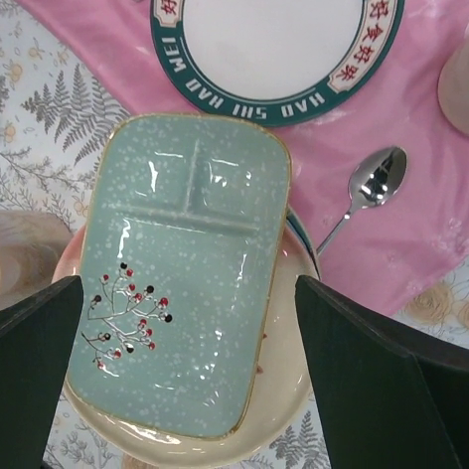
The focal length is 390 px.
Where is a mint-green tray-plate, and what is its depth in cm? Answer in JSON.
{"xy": [185, 226], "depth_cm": 26.8}
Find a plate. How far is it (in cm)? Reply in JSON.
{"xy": [277, 59], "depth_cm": 32.5}
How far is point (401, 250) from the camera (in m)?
0.311
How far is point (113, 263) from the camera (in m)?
0.286
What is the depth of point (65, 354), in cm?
12.9
